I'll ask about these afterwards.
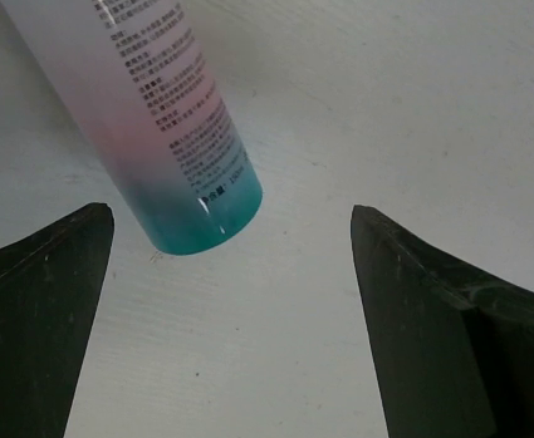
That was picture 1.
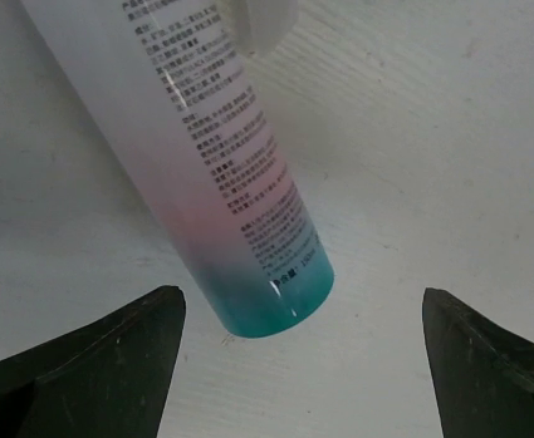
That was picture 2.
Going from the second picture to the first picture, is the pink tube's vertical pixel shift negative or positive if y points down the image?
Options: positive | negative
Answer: negative
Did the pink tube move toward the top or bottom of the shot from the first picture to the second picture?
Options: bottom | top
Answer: bottom
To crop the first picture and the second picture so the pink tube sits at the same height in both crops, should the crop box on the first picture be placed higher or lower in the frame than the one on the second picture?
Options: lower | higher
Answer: higher
